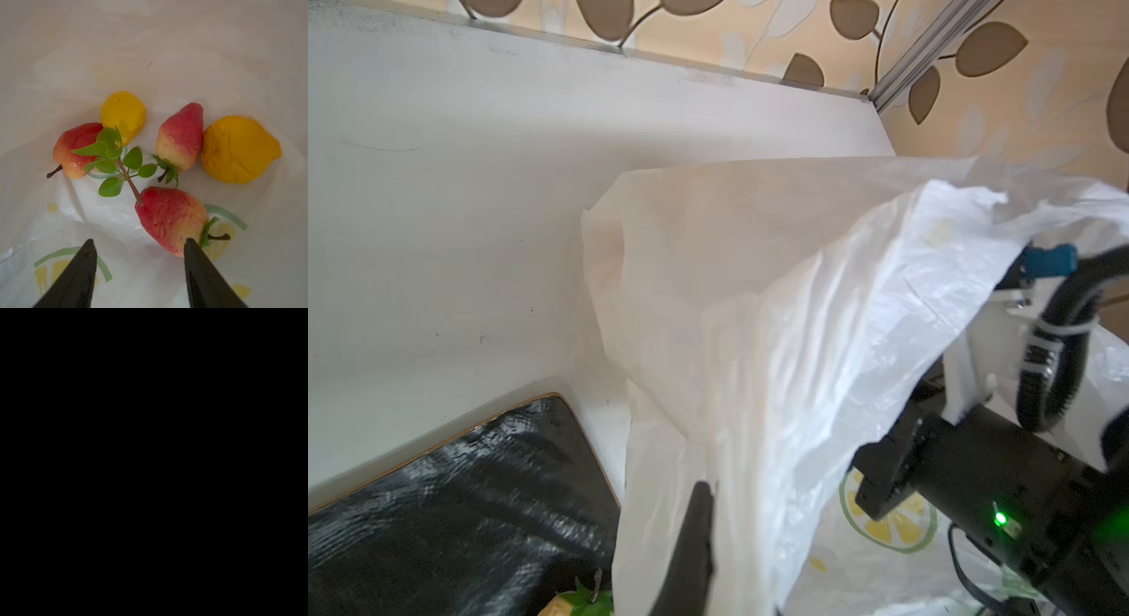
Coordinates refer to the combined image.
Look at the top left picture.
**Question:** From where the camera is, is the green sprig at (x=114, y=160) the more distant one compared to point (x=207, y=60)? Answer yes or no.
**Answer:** no

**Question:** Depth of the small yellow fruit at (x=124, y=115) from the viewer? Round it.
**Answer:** 0.20 m

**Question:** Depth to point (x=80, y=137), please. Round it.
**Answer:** 0.20 m

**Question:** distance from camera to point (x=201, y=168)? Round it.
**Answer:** 0.21 m

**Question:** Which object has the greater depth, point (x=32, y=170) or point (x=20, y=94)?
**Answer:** point (x=20, y=94)

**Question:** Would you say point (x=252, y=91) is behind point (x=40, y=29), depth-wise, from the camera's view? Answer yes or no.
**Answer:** no

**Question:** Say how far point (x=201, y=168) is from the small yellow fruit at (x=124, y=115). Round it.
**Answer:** 0.11 m

